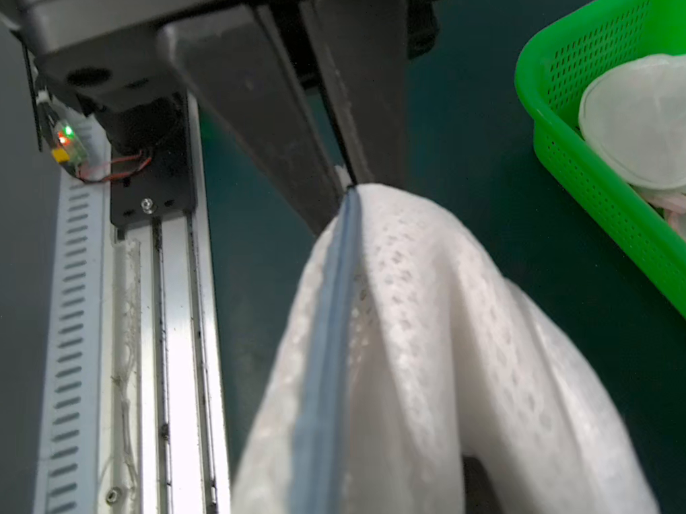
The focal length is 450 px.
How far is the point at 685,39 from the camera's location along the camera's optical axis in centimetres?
40.9

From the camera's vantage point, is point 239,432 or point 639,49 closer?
point 239,432

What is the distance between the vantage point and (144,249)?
45.0 centimetres

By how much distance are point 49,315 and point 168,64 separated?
394 millimetres

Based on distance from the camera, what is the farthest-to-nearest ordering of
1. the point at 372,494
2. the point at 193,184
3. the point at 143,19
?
the point at 193,184 → the point at 143,19 → the point at 372,494

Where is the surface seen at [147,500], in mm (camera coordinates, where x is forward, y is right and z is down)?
(359, -131, 158)

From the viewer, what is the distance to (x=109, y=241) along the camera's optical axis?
45.7 centimetres

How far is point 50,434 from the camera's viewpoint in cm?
39.0

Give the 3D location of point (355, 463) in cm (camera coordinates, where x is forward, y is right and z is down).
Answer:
(6.9, 0.3, 2.8)

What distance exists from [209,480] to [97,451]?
0.09 metres

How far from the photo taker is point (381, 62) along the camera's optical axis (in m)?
0.10

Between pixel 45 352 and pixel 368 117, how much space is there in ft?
1.34

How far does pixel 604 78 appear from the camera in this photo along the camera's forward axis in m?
0.42

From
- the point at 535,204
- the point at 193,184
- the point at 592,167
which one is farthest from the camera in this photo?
the point at 193,184

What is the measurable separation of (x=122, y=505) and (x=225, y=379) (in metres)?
0.10

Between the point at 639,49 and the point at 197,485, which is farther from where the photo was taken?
the point at 639,49

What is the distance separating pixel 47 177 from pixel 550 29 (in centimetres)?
50.4

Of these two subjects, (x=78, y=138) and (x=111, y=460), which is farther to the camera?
(x=78, y=138)

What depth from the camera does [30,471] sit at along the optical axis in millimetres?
380

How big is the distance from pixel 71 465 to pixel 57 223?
0.678 feet

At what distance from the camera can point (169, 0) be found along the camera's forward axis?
10.1 centimetres

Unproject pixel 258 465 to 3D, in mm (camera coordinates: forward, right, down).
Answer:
(63, -10, 25)

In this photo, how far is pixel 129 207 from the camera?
46.0cm
